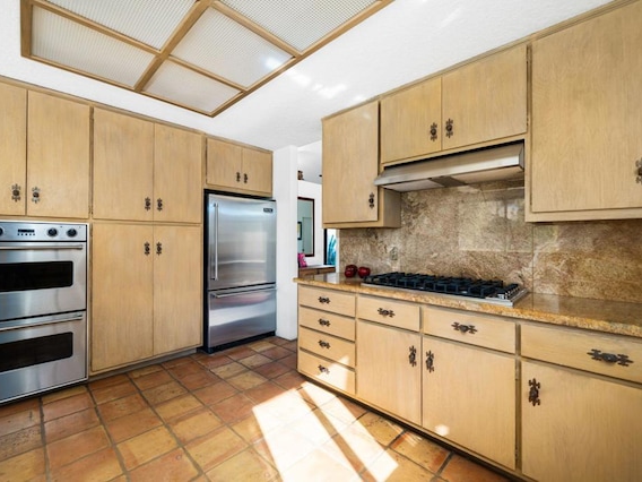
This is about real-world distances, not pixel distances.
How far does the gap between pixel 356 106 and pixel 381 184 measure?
0.80 metres

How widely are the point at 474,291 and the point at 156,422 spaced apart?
225cm

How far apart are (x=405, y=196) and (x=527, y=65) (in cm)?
118

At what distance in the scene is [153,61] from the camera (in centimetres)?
199

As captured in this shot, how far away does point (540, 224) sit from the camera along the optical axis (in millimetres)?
1985

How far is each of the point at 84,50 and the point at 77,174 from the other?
1.02 meters

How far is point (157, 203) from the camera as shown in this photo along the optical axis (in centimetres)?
289

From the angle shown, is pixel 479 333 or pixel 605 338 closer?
pixel 605 338

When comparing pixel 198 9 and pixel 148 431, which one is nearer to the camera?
pixel 198 9

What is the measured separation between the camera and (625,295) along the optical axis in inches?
67.1

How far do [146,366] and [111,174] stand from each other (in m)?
1.86

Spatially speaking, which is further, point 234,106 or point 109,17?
point 234,106

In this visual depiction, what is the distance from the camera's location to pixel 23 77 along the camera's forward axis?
2138mm

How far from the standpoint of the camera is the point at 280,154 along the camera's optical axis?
386 cm

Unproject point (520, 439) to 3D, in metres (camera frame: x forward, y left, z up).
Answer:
(1.51, -1.00, -1.00)

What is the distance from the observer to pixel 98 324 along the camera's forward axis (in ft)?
8.29

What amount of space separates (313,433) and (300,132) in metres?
2.81

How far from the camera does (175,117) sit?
2.88m

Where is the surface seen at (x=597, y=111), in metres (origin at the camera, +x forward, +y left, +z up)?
(1.55, -1.41, 0.66)

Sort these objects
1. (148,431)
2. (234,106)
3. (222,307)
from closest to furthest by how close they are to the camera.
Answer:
(148,431)
(234,106)
(222,307)

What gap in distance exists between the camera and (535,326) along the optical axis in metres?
1.47

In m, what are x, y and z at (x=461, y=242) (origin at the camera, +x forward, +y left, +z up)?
(2.32, -1.08, -0.01)

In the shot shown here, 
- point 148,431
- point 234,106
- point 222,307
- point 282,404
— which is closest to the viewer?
point 148,431
